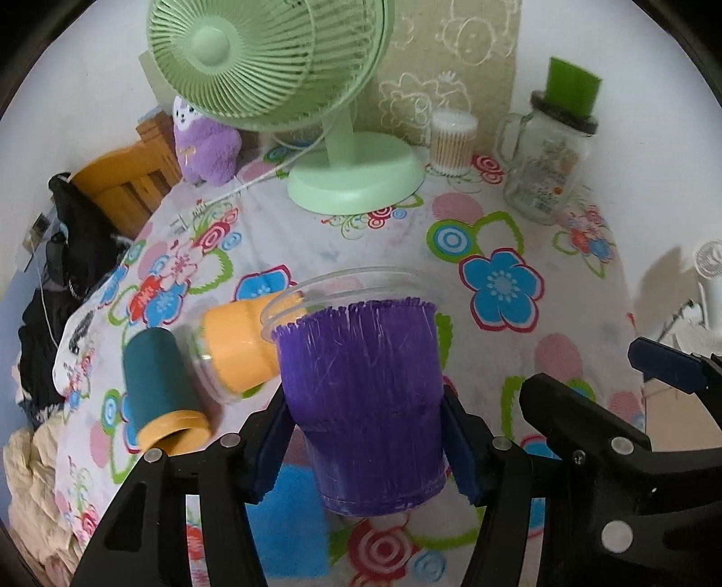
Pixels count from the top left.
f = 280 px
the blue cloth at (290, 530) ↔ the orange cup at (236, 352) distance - 0.113 metres
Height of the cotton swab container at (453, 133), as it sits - 0.075 metres
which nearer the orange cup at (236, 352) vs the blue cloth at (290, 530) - The blue cloth
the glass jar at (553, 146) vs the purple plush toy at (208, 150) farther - The purple plush toy
